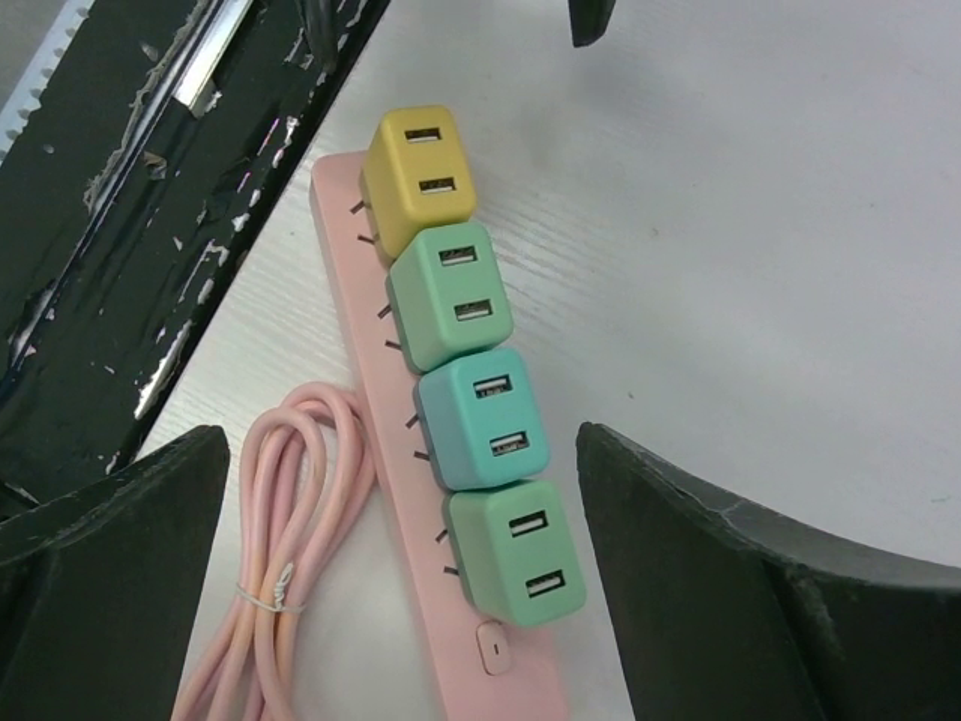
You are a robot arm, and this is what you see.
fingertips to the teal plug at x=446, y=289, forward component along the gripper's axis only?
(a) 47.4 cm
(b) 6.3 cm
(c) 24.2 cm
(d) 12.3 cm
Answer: b
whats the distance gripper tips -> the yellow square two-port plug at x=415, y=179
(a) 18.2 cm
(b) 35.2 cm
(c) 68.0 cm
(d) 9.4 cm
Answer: d
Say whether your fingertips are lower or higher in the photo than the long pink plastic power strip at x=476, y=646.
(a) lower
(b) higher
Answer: b
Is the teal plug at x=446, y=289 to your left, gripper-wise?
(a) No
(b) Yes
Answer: a
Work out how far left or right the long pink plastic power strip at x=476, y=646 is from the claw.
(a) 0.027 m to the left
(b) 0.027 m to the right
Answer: b
